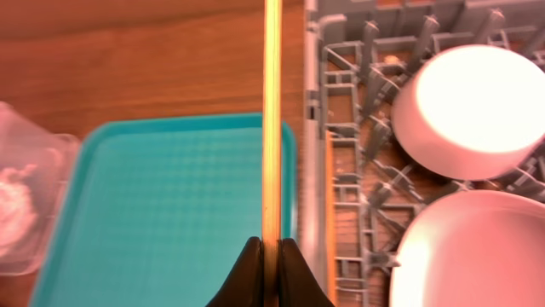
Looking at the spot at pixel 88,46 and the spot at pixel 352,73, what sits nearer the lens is the spot at pixel 352,73.
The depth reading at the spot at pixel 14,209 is 0.344 m.
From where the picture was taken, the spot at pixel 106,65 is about 0.462 m away.
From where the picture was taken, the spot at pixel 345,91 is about 0.337 m away.
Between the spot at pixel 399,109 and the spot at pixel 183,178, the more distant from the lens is the spot at pixel 183,178.
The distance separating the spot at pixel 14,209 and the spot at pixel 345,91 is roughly 0.437 m.
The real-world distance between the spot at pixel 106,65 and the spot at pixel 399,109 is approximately 0.460 m.
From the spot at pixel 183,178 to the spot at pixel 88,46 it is 0.339 m.
